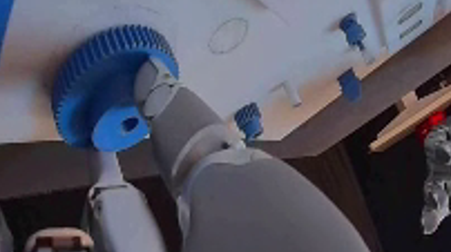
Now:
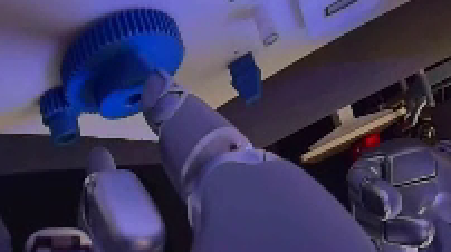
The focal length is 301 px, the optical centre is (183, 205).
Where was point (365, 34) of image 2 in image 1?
[424, 37]
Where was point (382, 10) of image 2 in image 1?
[435, 21]
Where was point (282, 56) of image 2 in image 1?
[370, 66]
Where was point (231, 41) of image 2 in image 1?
[343, 64]
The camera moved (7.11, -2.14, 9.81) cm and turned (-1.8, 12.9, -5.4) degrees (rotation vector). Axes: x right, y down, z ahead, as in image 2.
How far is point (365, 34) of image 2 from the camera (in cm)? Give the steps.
In image 1: (424, 37)
Lens distortion: too large to triangulate
Depth by eye ≈ 22.8 cm
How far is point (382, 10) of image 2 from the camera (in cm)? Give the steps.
In image 1: (435, 21)
Lens distortion: too large to triangulate
Depth by eye ≈ 17.9 cm
